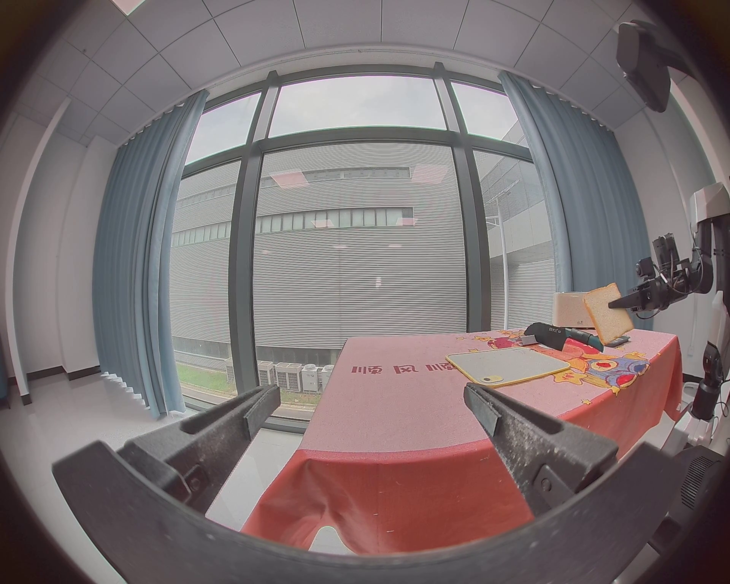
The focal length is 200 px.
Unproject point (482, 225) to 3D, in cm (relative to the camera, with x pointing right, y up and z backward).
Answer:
(66.4, 38.1, -99.6)

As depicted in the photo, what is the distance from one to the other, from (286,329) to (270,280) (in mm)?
329

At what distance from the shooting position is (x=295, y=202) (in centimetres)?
117.9

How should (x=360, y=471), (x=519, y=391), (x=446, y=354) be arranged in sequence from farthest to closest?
(x=446, y=354) > (x=519, y=391) > (x=360, y=471)

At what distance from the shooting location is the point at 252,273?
1.18 meters

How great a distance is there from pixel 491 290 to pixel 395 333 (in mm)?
649

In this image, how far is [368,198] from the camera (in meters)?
1.16

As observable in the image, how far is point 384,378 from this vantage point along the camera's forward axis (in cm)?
37.1

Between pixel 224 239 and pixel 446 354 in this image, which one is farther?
pixel 224 239

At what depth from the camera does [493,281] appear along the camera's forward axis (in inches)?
43.08

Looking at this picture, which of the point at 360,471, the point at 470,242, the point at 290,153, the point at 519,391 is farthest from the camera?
the point at 290,153

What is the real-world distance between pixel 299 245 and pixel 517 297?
144.0 cm

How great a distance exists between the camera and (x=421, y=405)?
265mm

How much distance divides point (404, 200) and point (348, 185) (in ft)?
1.21

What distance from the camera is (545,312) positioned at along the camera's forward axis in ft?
3.55

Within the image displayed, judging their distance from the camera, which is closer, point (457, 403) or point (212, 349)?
point (457, 403)

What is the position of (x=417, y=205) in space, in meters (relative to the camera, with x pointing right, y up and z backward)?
(0.321, 0.544, -1.154)

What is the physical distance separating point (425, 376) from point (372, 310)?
0.80 meters

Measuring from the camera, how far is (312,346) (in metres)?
1.18

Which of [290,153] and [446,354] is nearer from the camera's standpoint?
[446,354]

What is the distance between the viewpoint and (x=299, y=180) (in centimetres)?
117.8

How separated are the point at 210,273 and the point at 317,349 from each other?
911 millimetres

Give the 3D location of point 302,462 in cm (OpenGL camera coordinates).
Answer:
(-6.6, -17.7, -16.0)
